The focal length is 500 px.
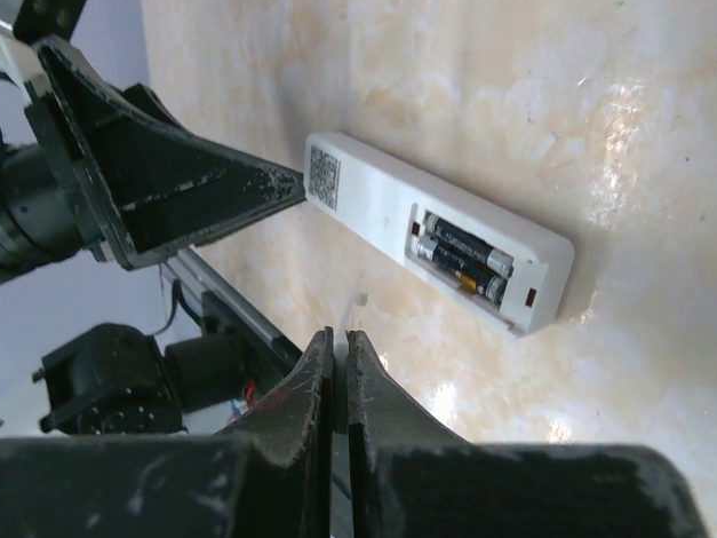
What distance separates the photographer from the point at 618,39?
14.0 centimetres

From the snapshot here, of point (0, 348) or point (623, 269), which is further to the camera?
point (0, 348)

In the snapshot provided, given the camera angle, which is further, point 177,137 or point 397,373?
point 397,373

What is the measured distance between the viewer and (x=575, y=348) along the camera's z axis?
17.1cm

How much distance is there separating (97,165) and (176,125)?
3.11 inches

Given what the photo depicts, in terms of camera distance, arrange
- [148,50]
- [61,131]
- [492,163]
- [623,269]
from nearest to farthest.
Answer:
[623,269] < [492,163] < [61,131] < [148,50]

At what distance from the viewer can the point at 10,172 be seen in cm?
23.3

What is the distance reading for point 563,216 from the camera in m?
0.166

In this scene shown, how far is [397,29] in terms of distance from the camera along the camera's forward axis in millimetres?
213

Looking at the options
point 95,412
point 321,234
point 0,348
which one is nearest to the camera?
point 321,234

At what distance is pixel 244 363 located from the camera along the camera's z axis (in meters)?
0.424

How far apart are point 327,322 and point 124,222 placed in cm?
14.3

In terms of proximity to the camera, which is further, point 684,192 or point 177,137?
point 177,137

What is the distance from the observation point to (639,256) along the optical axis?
0.481ft

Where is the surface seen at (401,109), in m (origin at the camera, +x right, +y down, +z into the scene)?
(0.019, -0.071, 0.221)

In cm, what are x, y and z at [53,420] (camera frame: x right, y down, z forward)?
(-21.2, 10.5, 33.9)

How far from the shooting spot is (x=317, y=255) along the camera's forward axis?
1.025 ft

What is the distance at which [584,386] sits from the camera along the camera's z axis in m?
0.171

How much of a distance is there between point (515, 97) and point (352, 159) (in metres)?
0.078

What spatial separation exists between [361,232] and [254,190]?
0.053m

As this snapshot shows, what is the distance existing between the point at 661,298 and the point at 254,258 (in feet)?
1.020

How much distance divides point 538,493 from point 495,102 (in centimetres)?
16.9

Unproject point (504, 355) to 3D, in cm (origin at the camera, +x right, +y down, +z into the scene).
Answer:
(5.9, 3.5, 19.9)
